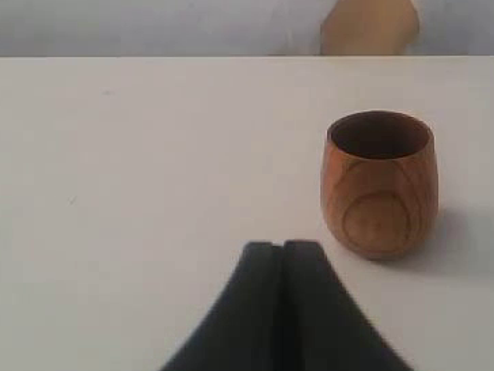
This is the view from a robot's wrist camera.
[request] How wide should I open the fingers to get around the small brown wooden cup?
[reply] 2.8 in or so.
